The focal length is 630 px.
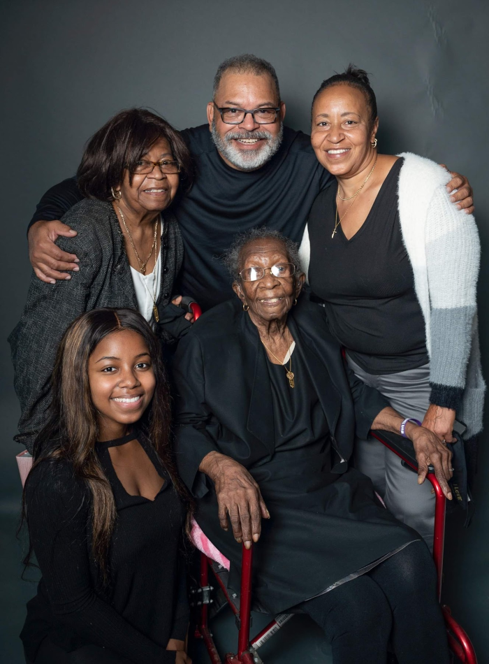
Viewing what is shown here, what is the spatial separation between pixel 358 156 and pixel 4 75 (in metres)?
2.15

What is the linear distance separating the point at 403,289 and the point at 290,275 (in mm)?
408

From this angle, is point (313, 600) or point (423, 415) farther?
point (423, 415)

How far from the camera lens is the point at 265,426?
7.30 ft

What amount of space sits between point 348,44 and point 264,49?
0.44m

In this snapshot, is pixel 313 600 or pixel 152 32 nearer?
pixel 313 600

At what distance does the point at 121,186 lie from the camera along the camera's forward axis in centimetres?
242

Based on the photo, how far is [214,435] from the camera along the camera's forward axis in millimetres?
2264

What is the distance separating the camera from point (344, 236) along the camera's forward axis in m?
2.37

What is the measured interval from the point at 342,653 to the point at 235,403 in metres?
0.86

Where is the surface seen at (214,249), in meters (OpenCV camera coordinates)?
(-0.13, -0.36, 2.75)

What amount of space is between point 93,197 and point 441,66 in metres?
2.03

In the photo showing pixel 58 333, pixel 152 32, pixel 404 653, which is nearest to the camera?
pixel 404 653

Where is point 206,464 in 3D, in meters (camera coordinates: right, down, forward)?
(-0.12, 0.43, 2.06)

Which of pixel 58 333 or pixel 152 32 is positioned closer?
pixel 58 333

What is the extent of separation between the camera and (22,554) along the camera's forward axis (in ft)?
10.2

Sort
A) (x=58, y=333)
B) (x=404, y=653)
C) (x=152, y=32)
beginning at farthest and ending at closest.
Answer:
1. (x=152, y=32)
2. (x=58, y=333)
3. (x=404, y=653)

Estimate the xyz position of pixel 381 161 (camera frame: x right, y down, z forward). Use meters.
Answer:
(0.51, -0.63, 2.34)

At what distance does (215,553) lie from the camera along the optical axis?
2143 millimetres

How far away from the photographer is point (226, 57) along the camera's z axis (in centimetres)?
329

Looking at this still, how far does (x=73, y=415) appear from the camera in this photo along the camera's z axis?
1.92m

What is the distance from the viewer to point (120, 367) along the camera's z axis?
1962 millimetres

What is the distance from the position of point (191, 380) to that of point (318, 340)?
1.71ft
